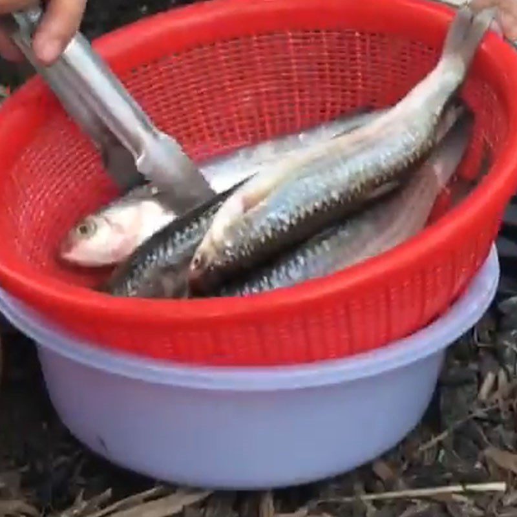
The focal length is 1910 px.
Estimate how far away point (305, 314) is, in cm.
97.4
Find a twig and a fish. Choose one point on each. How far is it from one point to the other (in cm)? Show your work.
Twig: at (423, 493), depth ≈ 109.5 cm
Fish: at (156, 207), depth ≈ 113.0 cm
Offset in the image plane ≈ 22.6 cm
Depth offset = 113.0 - 109.5 = 3.5 cm
Distance = sqrt(offset in the image plane^2 + depth offset^2) = sqrt(22.6^2 + 3.5^2) = 22.9 cm
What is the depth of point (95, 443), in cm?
109.2
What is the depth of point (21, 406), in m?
1.168
